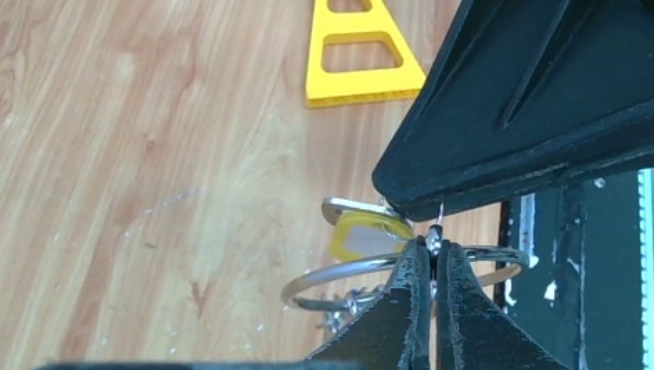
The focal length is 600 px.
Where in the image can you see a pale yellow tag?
(366, 233)

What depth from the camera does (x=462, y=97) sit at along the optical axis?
0.482ft

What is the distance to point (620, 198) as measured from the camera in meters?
0.47

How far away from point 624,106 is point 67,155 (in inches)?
15.42

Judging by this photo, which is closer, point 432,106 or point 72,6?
point 432,106

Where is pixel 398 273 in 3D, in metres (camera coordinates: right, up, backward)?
(0.014, -0.018, -0.119)

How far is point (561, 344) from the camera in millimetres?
425

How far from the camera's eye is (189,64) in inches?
18.50

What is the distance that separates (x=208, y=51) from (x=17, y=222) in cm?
17.2

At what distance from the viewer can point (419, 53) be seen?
49.7 centimetres

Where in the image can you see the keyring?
(320, 284)

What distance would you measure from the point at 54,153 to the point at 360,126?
209 millimetres

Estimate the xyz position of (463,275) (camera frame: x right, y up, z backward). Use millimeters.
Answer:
(27, -18, -115)

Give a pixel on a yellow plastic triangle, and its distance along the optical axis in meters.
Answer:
[358, 38], 0.487 meters

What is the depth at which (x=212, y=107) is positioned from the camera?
46.0 centimetres

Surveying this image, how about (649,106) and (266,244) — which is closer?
(649,106)

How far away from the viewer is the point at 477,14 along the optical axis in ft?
0.47

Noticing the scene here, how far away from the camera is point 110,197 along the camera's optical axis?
1.412 ft

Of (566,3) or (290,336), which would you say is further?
(290,336)

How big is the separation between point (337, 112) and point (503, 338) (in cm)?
39.3
